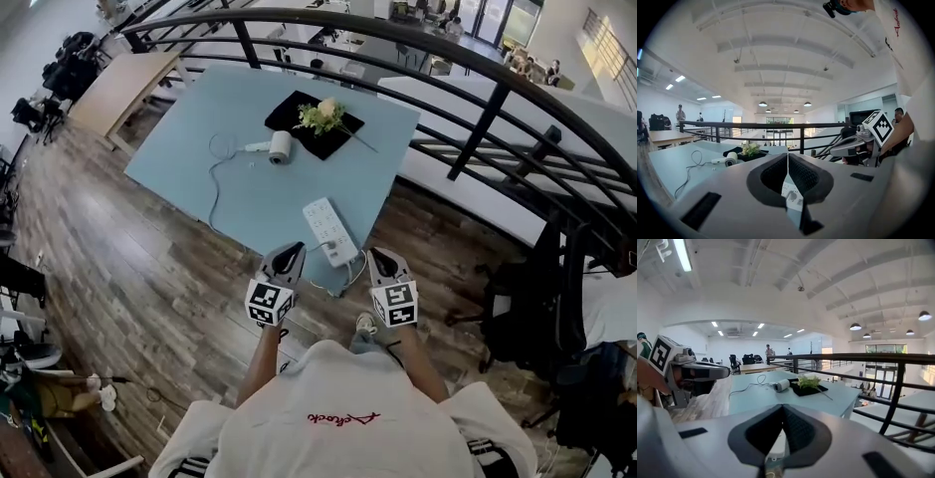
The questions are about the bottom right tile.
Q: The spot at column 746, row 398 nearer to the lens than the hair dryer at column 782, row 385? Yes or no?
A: yes
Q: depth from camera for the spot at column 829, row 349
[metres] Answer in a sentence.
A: I'd estimate 5.31 meters.
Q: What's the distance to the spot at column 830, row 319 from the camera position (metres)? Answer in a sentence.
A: I'd say 4.51 meters.
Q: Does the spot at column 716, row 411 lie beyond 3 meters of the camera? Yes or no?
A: no
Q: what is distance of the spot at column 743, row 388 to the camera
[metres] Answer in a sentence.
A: I'd say 0.64 meters.
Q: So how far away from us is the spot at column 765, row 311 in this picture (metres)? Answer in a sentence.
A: I'd estimate 2.60 meters.
